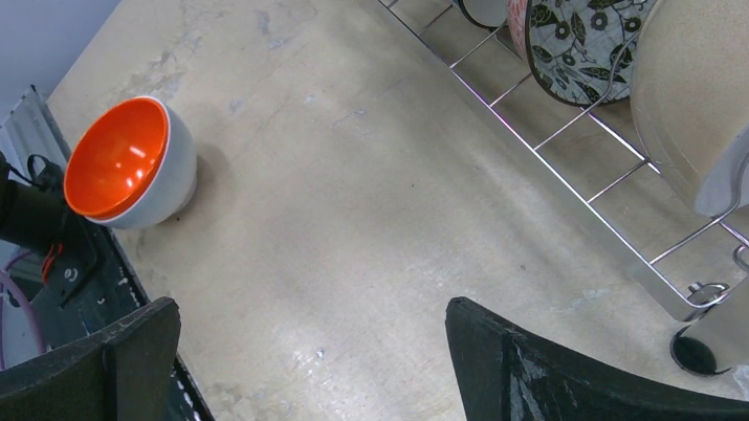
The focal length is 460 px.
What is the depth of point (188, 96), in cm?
47.0
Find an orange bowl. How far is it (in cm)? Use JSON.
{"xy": [122, 146], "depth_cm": 41.6}
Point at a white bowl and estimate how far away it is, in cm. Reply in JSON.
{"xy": [166, 198], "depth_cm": 36.7}
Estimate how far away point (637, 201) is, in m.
0.241
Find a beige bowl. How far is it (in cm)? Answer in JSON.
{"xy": [692, 75], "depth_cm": 14.0}
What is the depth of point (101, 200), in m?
0.402
